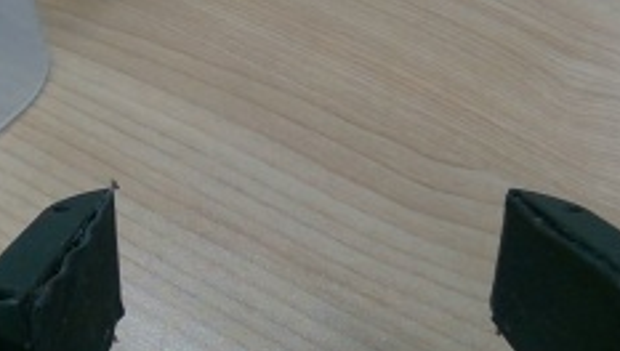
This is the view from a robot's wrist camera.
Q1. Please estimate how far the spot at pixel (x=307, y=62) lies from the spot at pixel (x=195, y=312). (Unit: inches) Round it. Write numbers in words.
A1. Four inches.

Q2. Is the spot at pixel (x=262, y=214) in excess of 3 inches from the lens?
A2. Yes.

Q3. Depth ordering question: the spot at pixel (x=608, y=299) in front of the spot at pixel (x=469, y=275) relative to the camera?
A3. Yes.

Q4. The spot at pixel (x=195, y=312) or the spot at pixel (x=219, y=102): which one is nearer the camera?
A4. The spot at pixel (x=195, y=312).

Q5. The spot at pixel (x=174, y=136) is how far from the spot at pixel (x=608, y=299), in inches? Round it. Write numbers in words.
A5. Five inches.

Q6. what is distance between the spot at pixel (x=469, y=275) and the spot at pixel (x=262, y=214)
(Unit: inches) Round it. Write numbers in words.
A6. Two inches.

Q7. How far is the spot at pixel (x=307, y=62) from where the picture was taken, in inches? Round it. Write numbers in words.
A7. Seven inches.

